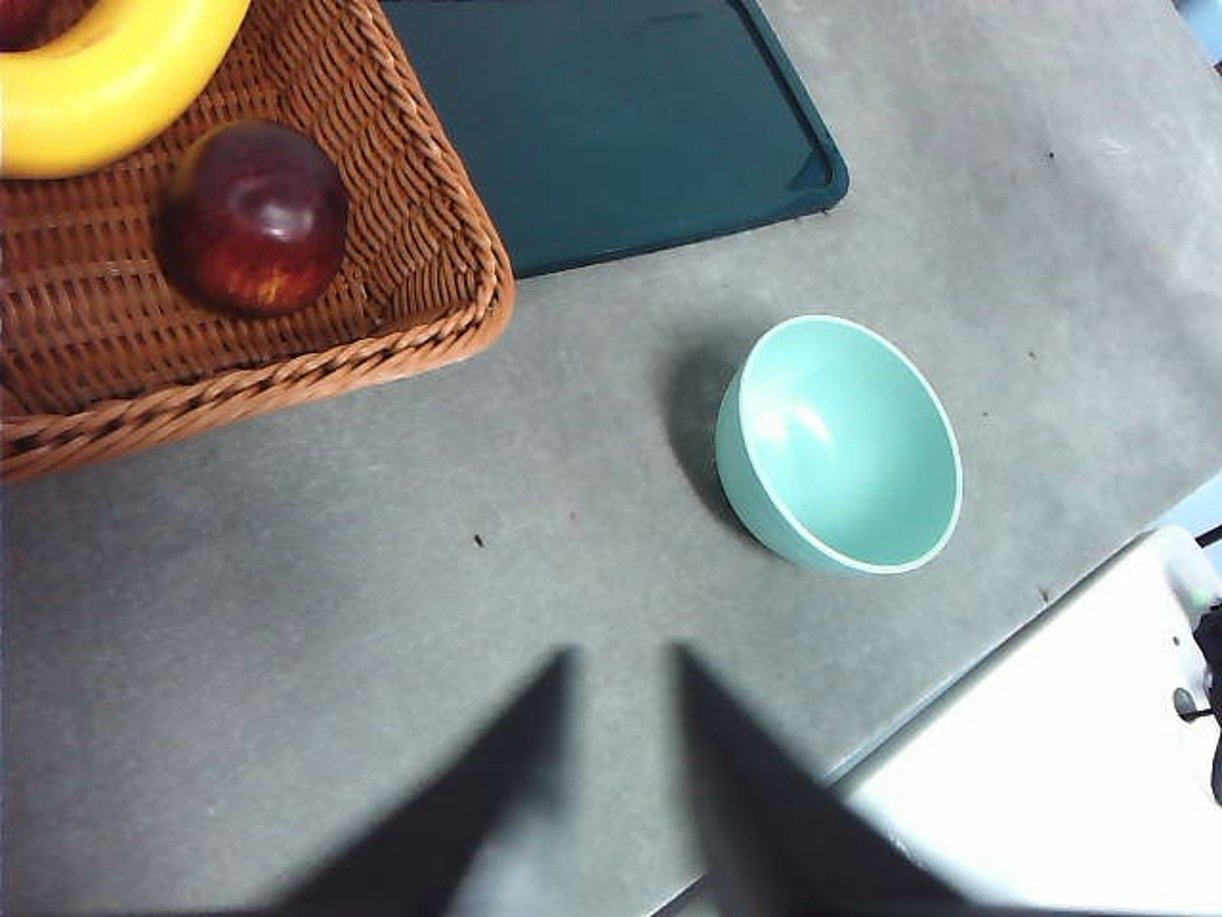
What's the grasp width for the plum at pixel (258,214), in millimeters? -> 60mm
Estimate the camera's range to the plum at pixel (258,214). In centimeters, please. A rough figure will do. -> 28cm
